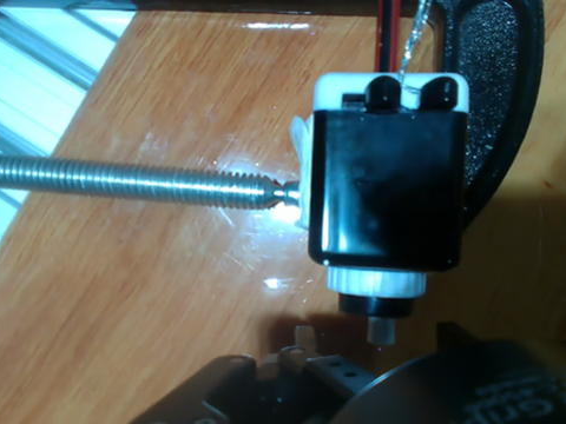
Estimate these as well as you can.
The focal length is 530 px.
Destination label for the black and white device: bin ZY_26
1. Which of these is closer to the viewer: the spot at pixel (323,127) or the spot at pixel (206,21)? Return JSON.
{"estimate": "spot at pixel (323,127)"}
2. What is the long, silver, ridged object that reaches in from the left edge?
It is a metal threaded rod.
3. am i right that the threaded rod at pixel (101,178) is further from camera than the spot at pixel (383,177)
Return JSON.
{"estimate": true}
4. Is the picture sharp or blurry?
Blurry
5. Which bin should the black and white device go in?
Bin ZY_26
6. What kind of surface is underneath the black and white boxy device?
The device is above a brown surface with a wood grain.
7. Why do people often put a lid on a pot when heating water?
A lid keeps heat in, so the water boils sooner.
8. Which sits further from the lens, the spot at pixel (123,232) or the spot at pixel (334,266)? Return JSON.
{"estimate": "spot at pixel (123,232)"}
